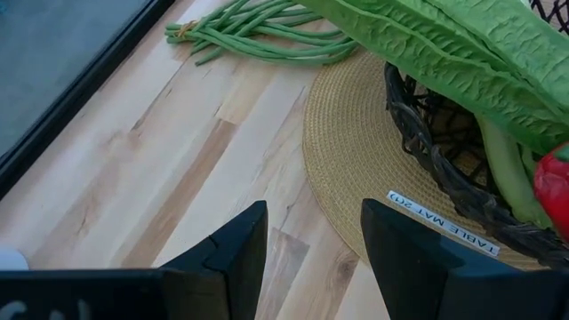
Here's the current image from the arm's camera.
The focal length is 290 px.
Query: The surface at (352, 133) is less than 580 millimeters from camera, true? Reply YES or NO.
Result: YES
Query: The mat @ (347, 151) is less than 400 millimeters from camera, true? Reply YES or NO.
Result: YES
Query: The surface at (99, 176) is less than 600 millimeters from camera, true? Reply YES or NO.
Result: YES
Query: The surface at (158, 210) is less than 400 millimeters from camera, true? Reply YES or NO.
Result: YES
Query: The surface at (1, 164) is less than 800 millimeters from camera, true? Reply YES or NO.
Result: YES
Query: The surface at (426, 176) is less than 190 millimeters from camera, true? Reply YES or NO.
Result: NO
